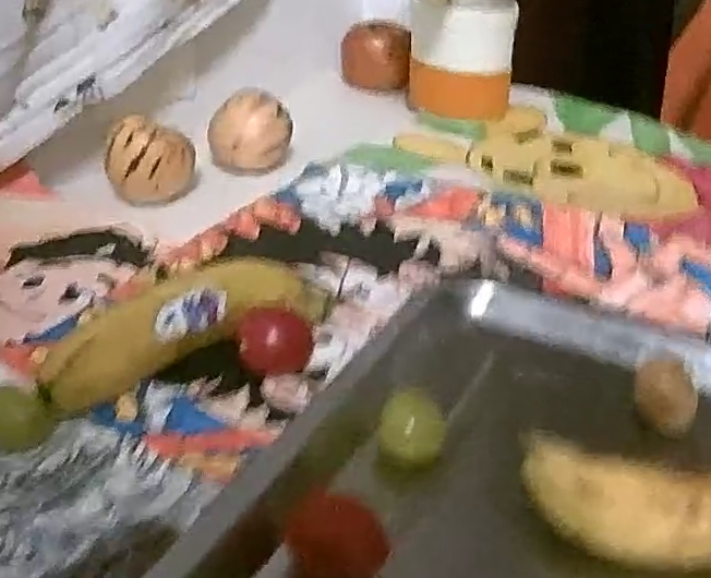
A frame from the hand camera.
What is the distance between the surface at (568, 35) and the surface at (181, 165), measured point to point? Around 49.9 centimeters.
How far off is the surface at (151, 172) from whoever took this picture? Around 45.0 centimeters.
How far is it from the surface at (468, 155) over to the surface at (151, 172)? Around 22.8 centimeters.
Which object, the surface at (181, 165) or the surface at (682, 31), has more distance to the camera? The surface at (682, 31).
From where this photo was taken, how far away is the surface at (468, 155)? Around 56.7 centimeters.
For the surface at (568, 35) and the surface at (535, 129), whose distance to the camera is larger? The surface at (568, 35).
